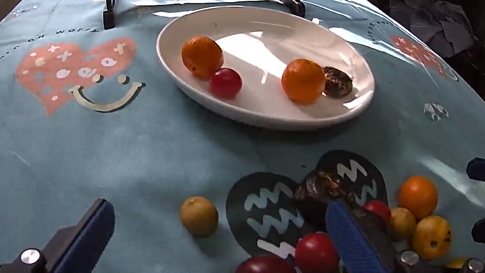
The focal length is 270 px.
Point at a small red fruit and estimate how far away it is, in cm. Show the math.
Location: (225, 83)
Opposite edges: (212, 75), (238, 92)
Span in pixels = sqrt((238 - 212)^2 + (92 - 75)^2) = 31 px
Actual span: about 2.9 cm
Distance from the camera = focal length * actual span / span in pixels = 270 * 2.9 / 31 = 25.3 cm
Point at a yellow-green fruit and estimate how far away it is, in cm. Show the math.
Location: (200, 216)
Opposite edges: (186, 200), (212, 233)
Span in pixels = sqrt((212 - 186)^2 + (233 - 200)^2) = 42 px
Actual span: about 2.8 cm
Distance from the camera = focal length * actual span / span in pixels = 270 * 2.8 / 42 = 18.0 cm
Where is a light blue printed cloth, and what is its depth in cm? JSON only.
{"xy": [43, 131], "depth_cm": 21.3}
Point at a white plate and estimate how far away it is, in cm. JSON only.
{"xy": [351, 52], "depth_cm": 32.3}
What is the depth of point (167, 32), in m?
0.308
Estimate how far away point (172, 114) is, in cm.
25.3
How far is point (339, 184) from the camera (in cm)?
18.7
